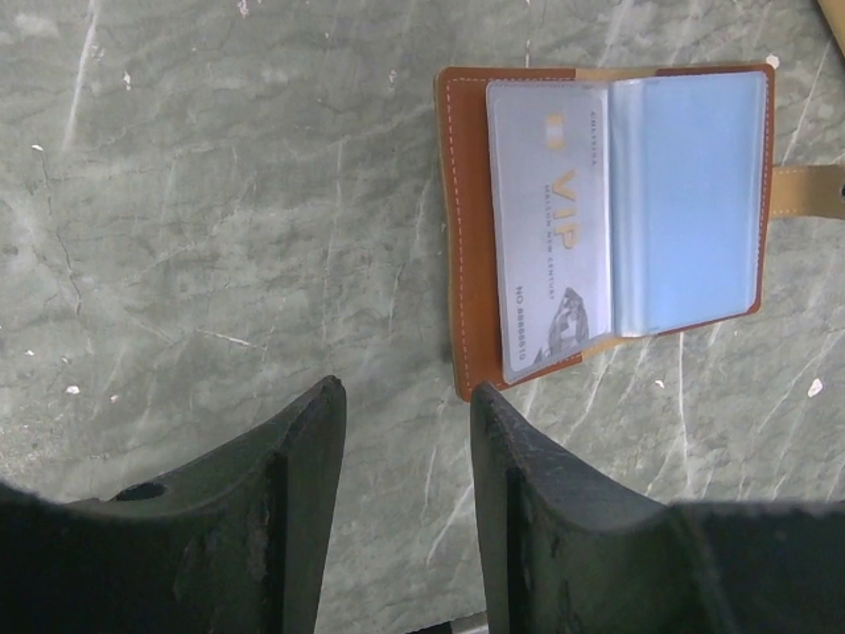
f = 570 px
The side-to-side move that centers the gripper on the card holder @ (677,135) is 9.6 centimeters right.
The forward offset of the silvery-white credit card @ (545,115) from the gripper's fingertips along the tool axis is 8.3 centimeters.
The silvery-white credit card is positioned to the gripper's right.
The remaining forward travel before the fingers are even with the card holder @ (677,135) is 10.5 centimeters.
